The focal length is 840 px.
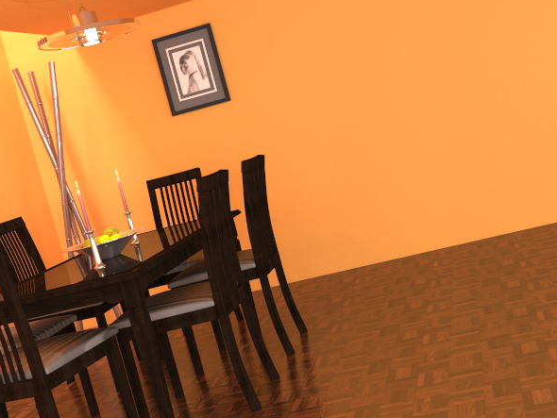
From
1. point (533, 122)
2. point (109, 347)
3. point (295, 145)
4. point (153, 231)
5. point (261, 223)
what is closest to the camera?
point (109, 347)

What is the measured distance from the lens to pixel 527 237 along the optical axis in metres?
4.34

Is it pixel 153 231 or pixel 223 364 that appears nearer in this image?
pixel 223 364

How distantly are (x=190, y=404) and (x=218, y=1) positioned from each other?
2477mm

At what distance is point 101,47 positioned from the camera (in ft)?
16.1

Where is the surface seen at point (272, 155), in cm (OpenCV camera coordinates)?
(-3, -31, 479)

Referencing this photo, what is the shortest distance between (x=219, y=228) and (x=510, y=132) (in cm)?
219

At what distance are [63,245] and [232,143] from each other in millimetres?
1238

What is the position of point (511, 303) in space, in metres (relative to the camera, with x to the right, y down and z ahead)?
(0.91, 0.37, 3.25)

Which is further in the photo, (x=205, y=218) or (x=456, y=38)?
(x=456, y=38)

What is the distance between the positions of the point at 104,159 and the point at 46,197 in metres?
0.44

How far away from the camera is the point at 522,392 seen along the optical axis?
93.0 inches

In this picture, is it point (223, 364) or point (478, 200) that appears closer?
point (223, 364)

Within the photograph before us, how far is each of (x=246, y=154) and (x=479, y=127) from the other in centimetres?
132

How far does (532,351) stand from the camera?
8.72 feet

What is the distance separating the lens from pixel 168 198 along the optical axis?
13.9ft

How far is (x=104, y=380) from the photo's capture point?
12.5ft

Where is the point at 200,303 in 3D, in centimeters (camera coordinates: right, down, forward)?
(-26, 31, 283)

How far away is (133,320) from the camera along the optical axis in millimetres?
2712

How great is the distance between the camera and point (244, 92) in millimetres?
4766

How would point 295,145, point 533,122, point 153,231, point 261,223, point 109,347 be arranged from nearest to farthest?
point 109,347
point 261,223
point 153,231
point 533,122
point 295,145

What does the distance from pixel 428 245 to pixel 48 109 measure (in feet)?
7.80

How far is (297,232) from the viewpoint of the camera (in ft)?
15.8
